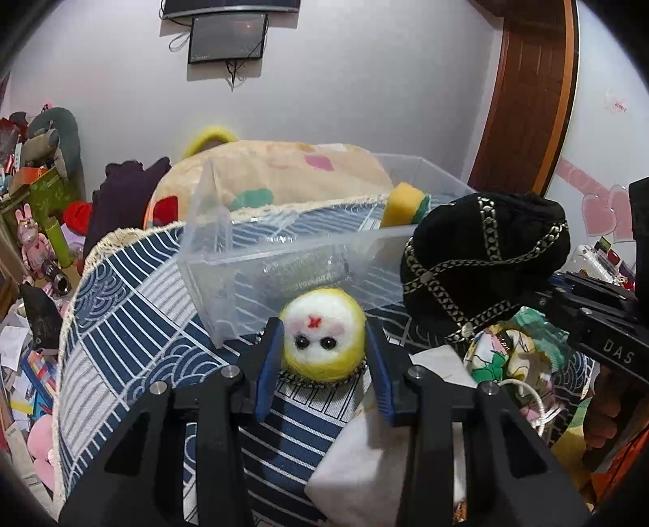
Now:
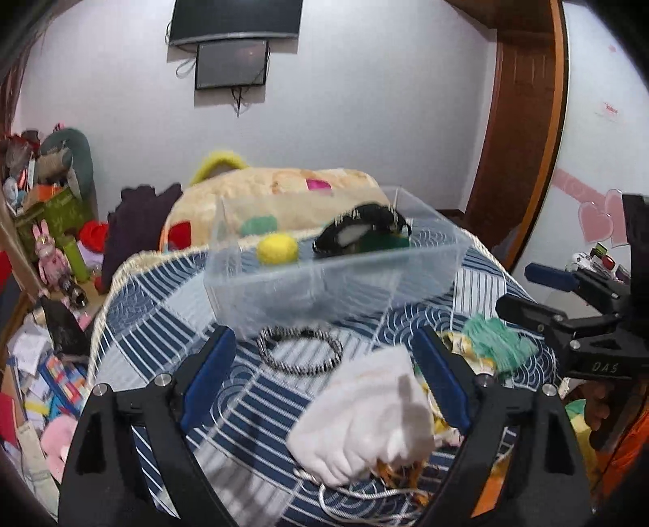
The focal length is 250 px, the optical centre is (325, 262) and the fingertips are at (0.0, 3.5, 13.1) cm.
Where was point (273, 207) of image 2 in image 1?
[268, 180]
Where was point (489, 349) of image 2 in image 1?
[545, 347]
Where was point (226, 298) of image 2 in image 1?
[210, 283]
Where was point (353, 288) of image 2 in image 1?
[375, 271]
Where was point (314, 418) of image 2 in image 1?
[351, 455]
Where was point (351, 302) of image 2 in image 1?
[372, 289]
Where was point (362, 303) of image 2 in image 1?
[386, 290]
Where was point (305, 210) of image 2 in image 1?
[304, 183]
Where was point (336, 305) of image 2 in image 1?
[353, 292]
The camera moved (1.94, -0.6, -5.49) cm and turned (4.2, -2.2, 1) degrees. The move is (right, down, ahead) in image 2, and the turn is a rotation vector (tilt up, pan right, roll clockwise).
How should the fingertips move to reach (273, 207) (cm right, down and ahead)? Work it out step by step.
Match in image 1: (268, 180)
Lens distortion: too large to triangulate
Estimated depth ~ 30.7 cm
Right of the camera ~ -6.5 cm
Down from the camera ~ -6.9 cm
Offset = (right, down, depth) - fingertips = (-6.5, -6.9, 30.7) - (0.0, 3.5, 13.1) = (-6.5, -10.4, 17.6) cm
If I closed now, would that point be between the fingertips? no
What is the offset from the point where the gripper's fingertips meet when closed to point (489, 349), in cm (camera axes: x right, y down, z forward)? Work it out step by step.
Match in image 1: (545, 347)
Lens distortion: too large to triangulate
Estimated depth ~ 16.9 cm
Right of the camera ~ 14.0 cm
Down from the camera ~ 7.4 cm
Offset = (right, down, depth) - fingertips = (14.0, 7.4, 16.9) - (0.0, 3.5, 13.1) = (14.0, 3.9, 3.8) cm
If I closed now, would that point be between the fingertips? no
